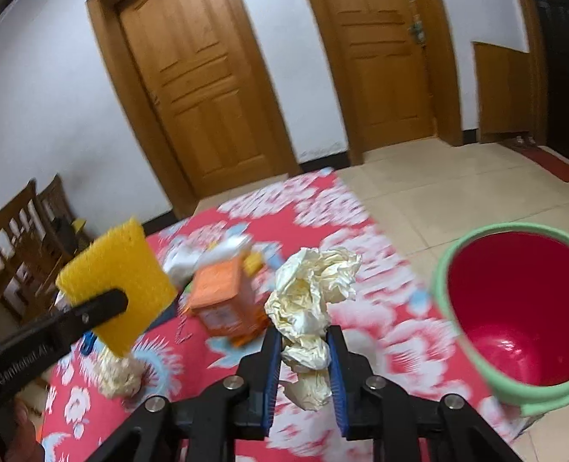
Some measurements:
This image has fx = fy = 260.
Comparing how far the spot at (x=341, y=51) and the crumpled cream paper wad near (x=314, y=295) are from the camera, the farther is the spot at (x=341, y=51).
From where the picture was taken, the spot at (x=211, y=60) is about 1.50 m away.
From the look of it, the spot at (x=448, y=78) is 1.41 m from the camera.
The depth of the spot at (x=174, y=186) is 1.84 m.
From the look of it, the spot at (x=248, y=54) is 1.32 m from the camera.
